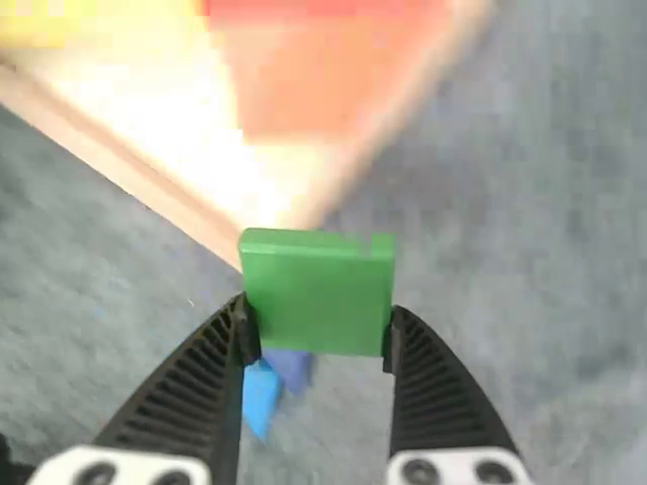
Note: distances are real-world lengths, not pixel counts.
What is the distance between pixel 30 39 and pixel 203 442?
13.0 cm

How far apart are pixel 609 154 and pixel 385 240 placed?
9.9cm

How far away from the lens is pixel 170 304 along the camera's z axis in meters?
0.187

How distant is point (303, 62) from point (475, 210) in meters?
0.080

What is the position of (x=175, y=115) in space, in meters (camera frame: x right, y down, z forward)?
(-0.048, -0.041, 0.154)

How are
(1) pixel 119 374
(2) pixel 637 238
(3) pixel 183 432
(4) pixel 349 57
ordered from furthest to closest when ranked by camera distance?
1. (1) pixel 119 374
2. (2) pixel 637 238
3. (4) pixel 349 57
4. (3) pixel 183 432

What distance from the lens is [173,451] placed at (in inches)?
3.01

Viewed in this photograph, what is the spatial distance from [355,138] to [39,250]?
12.7cm

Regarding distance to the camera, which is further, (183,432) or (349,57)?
(349,57)

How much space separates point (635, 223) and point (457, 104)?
8.1 centimetres

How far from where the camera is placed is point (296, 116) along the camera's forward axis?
5.76 inches

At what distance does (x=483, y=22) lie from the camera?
13.4 cm

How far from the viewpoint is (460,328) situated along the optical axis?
0.621 feet

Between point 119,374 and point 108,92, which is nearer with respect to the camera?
point 108,92

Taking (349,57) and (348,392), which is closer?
(349,57)

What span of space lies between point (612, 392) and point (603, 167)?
0.345 ft

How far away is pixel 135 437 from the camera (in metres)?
0.079

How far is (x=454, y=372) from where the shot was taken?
98 mm

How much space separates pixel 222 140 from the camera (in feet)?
0.515

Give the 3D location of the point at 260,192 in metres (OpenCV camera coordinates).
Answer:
(-0.021, -0.016, 0.164)

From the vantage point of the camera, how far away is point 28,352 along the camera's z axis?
0.649ft

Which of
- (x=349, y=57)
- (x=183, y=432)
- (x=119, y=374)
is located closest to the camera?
(x=183, y=432)

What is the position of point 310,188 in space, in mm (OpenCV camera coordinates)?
(-2, -17, 156)
